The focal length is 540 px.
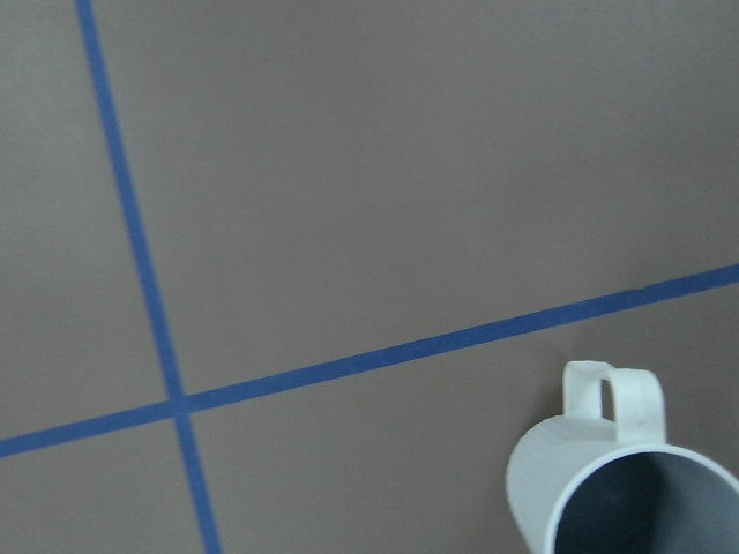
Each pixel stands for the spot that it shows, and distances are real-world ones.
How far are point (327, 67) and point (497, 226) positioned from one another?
5.55 inches

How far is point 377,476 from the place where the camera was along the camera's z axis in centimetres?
31.0

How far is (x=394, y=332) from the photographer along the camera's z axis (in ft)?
1.03

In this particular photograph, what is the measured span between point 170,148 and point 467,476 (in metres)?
0.27

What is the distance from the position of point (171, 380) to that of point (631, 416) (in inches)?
9.85

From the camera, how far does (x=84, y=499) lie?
323 mm

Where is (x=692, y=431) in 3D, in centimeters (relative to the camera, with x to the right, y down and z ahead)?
(17.8, 8.4, 29.6)

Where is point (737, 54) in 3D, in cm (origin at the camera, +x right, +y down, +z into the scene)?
(21.1, -13.0, 30.6)

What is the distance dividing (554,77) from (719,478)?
0.744 feet

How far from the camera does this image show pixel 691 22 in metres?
0.31

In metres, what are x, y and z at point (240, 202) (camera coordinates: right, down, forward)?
(-0.079, -0.047, 0.326)

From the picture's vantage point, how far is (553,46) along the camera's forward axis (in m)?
0.32

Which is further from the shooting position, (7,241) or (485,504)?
(7,241)

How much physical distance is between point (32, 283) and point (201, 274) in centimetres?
10.9

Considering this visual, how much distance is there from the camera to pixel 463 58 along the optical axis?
32.0 cm

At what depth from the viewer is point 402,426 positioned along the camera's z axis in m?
0.31

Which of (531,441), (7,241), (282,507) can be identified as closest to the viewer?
(531,441)

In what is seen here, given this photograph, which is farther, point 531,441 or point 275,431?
point 275,431

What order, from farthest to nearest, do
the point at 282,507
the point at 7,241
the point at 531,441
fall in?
the point at 7,241, the point at 282,507, the point at 531,441

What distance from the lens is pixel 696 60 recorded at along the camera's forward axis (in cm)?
30.8

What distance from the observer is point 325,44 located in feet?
1.07

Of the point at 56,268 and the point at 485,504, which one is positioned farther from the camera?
the point at 56,268

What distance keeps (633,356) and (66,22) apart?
1.322ft
